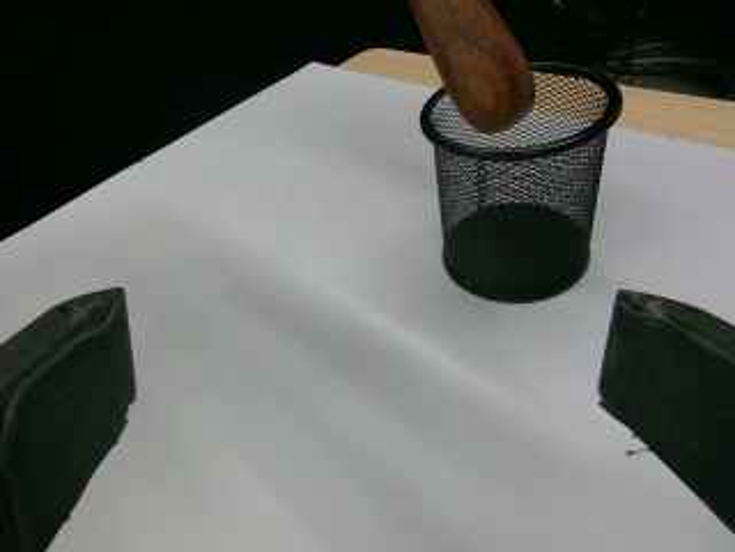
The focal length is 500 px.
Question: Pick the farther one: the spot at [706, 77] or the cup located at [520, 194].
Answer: the spot at [706, 77]

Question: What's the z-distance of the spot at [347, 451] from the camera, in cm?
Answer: 23.7cm

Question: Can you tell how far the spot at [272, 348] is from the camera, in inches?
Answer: 11.5in

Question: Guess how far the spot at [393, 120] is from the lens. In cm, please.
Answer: 46.4cm

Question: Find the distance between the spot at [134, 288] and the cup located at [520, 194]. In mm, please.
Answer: 276mm

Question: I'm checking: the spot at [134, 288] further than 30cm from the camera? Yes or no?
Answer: yes

